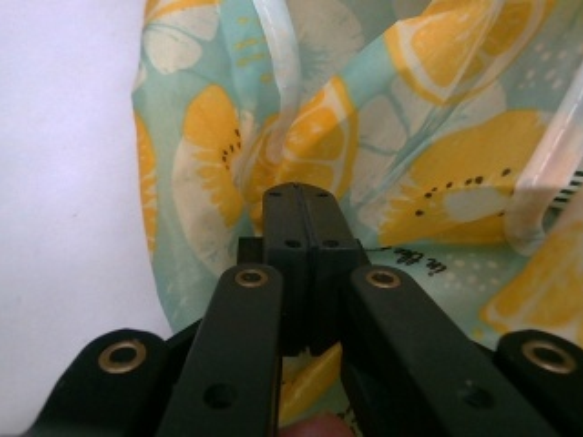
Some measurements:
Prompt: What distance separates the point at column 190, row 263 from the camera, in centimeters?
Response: 7.4 cm

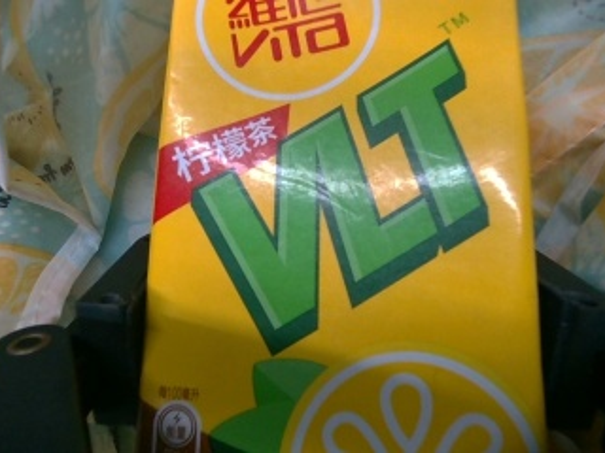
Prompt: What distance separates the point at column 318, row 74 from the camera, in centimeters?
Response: 6.7 cm

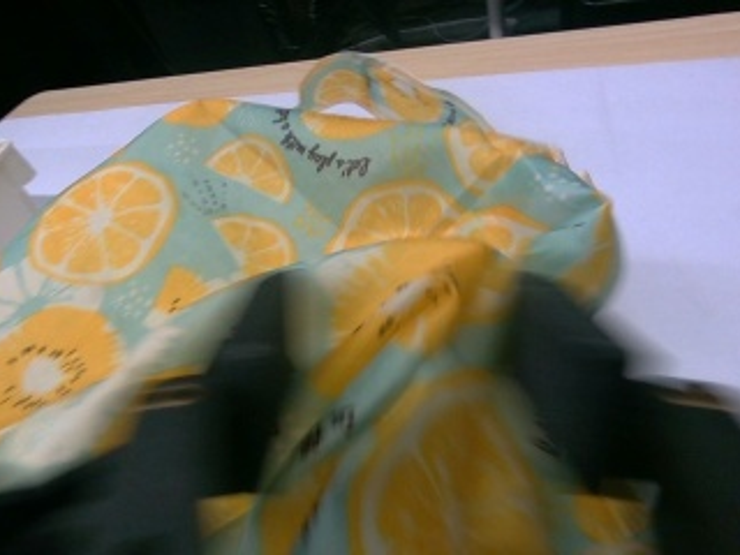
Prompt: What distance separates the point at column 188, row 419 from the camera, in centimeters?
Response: 5.8 cm

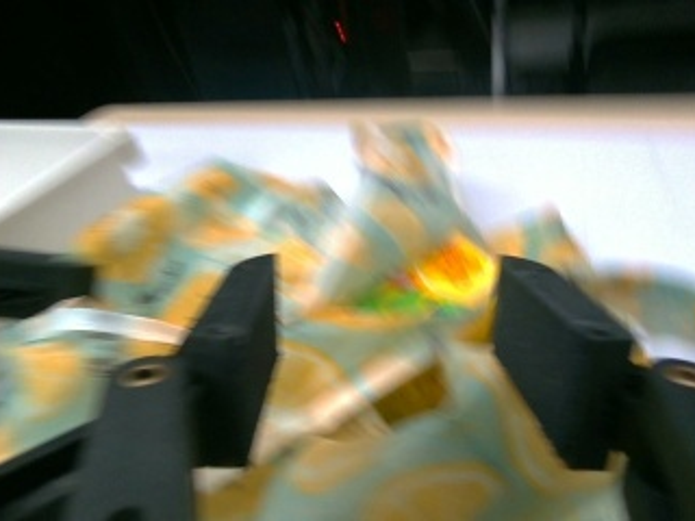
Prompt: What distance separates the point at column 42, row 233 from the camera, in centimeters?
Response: 27.5 cm

